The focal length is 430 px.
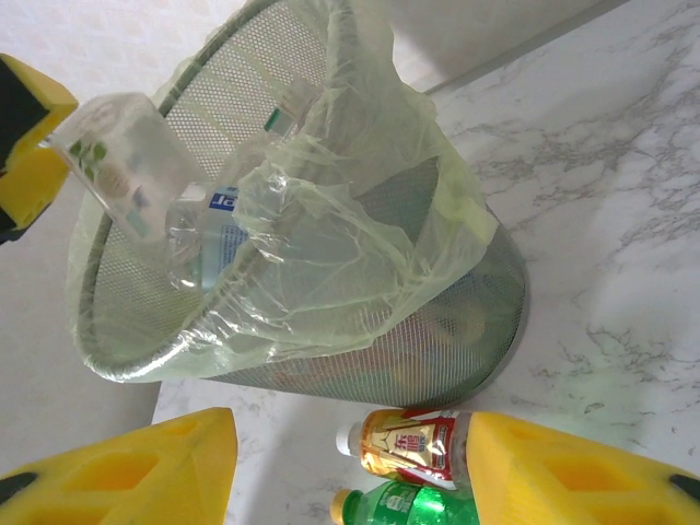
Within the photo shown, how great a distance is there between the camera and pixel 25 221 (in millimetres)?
282

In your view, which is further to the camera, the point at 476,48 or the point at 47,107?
the point at 476,48

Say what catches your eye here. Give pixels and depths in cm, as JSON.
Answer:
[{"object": "red bottle", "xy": [410, 443], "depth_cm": 34.2}, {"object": "green bottle", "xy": [405, 509], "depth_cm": 32.6}]

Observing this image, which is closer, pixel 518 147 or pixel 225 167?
pixel 225 167

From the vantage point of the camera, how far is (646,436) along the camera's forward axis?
0.292 meters

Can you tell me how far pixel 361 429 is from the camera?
0.382 meters

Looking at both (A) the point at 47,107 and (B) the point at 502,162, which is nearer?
(A) the point at 47,107

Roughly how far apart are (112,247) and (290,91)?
0.190 metres

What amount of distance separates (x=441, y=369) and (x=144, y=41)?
55.3cm

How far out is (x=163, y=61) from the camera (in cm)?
58.5

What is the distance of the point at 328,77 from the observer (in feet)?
0.589

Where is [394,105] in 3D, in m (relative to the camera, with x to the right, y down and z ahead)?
(0.021, -0.075, 0.201)

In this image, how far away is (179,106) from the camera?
1.170 feet

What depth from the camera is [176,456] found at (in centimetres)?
6.9

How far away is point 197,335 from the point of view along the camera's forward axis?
176 millimetres

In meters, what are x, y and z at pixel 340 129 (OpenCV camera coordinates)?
(-0.003, -0.053, 0.166)

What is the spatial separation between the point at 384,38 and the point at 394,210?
79 millimetres

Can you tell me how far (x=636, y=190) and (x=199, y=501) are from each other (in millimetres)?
402
